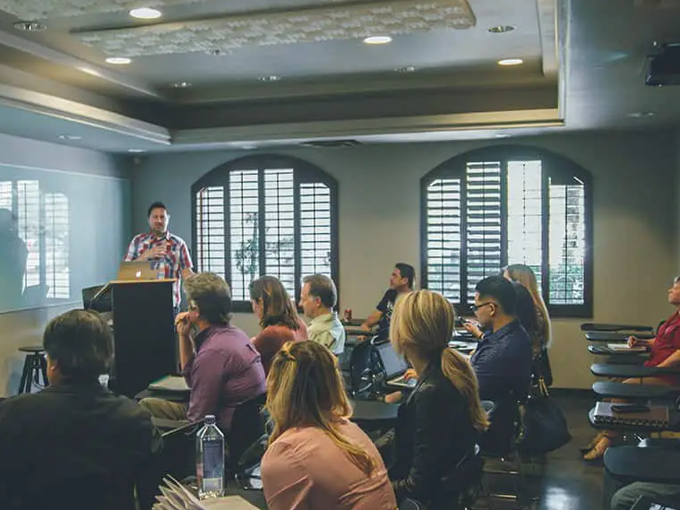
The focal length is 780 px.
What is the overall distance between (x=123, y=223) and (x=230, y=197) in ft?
4.20

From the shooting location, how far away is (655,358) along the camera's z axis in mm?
5662

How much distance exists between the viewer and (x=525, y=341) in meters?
4.29

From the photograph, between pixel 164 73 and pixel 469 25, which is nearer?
pixel 469 25

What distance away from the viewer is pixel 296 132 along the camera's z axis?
749 centimetres

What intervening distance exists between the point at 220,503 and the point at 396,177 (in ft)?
20.6

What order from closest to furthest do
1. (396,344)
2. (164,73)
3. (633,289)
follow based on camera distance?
(396,344)
(164,73)
(633,289)

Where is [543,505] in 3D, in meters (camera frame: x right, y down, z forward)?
(1.21, 1.49, 4.70)

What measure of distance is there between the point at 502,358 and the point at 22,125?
4.30 metres

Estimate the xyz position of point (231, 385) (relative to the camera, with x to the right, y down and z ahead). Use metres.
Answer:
(-0.50, 0.61, 3.60)

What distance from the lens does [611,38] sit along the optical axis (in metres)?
3.78

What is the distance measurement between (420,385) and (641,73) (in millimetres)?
2710

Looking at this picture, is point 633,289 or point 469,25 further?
point 633,289

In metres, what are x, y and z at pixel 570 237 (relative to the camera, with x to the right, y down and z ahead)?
(2.29, -0.17, 7.88)

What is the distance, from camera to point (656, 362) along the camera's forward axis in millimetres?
5626

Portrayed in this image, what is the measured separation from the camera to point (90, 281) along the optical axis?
809cm

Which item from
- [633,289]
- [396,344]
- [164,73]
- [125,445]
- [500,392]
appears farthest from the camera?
[633,289]

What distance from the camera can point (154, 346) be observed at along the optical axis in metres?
5.36

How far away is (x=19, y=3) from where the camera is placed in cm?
400

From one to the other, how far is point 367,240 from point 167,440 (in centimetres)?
567

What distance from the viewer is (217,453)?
2.62m

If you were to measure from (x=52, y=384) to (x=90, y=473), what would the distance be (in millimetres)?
317

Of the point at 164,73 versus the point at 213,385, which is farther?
the point at 164,73
